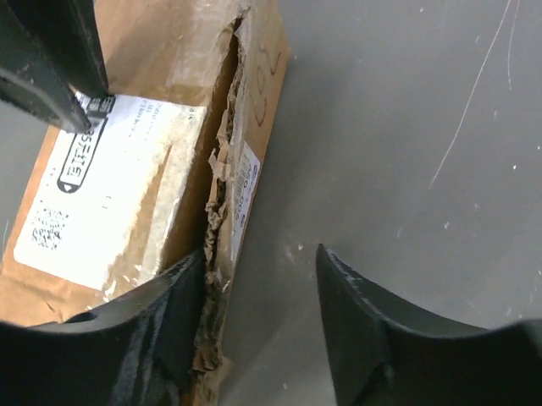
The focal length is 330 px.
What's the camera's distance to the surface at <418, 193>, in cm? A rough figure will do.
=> approximately 18 cm
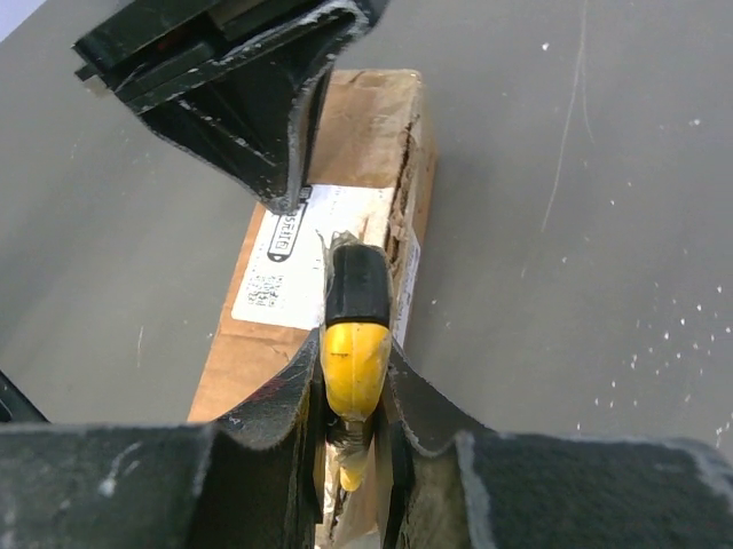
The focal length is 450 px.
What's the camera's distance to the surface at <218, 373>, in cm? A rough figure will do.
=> approximately 19 cm
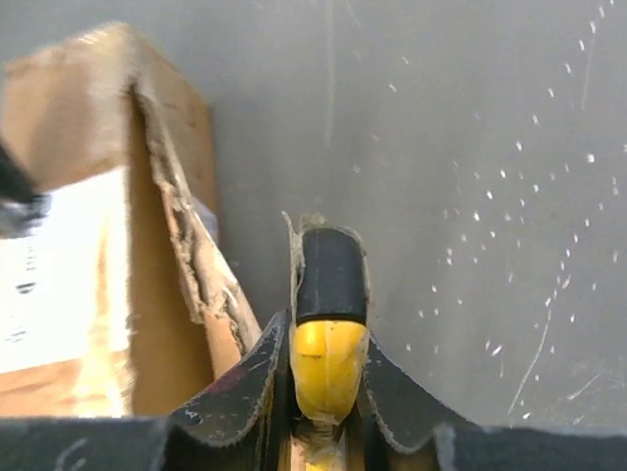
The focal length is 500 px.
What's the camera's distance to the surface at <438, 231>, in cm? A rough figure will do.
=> approximately 23 cm
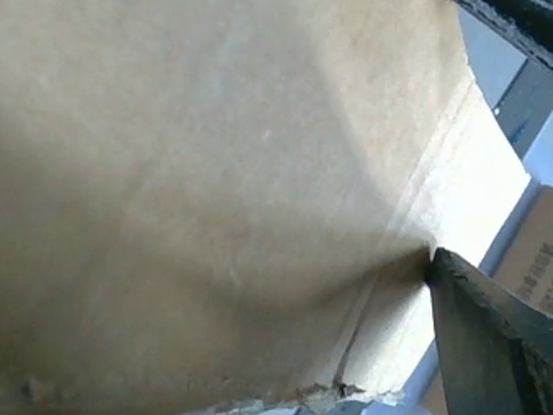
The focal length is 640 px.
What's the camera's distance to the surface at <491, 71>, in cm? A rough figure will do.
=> approximately 34 cm
